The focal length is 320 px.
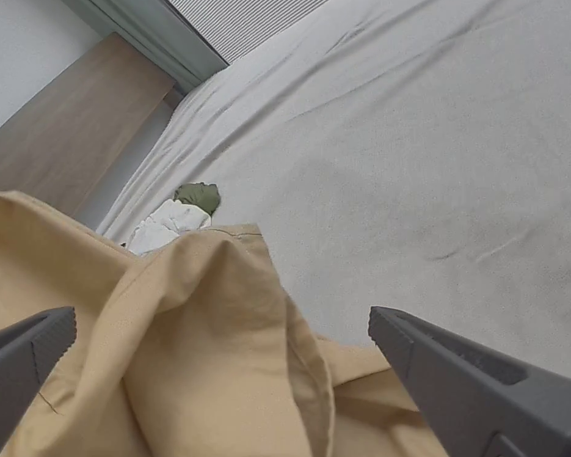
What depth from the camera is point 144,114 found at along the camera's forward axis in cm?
116.7

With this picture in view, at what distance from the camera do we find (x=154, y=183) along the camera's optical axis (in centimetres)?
81.8

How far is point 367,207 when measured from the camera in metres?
0.331

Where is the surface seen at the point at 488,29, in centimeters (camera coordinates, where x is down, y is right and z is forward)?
(-23.7, 27.9, 33.3)

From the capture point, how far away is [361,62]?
495 mm

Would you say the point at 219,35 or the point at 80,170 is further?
the point at 219,35

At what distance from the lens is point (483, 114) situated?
28.7 centimetres

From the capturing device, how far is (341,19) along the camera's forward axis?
684 mm

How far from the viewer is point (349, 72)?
50.5 centimetres

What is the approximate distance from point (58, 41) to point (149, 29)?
42.1cm

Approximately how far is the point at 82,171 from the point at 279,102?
77.5 centimetres

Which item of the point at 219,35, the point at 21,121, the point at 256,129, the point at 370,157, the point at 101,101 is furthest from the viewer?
the point at 219,35

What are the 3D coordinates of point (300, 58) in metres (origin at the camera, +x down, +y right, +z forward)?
(-0.407, 0.048, 0.703)

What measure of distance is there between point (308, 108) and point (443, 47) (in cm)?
23.7

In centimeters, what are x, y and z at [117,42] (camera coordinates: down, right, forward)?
(-81.2, -73.6, 110.9)

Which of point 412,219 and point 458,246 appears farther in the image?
point 412,219

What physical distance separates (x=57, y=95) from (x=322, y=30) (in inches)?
38.02

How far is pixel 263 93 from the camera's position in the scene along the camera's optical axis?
2.332 feet

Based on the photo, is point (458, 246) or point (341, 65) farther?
point (341, 65)

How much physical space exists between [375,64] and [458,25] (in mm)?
143

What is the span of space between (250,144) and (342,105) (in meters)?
0.205

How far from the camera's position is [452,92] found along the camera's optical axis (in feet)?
1.079

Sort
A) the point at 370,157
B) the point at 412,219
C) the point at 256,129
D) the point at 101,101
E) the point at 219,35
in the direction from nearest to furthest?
the point at 412,219
the point at 370,157
the point at 256,129
the point at 101,101
the point at 219,35
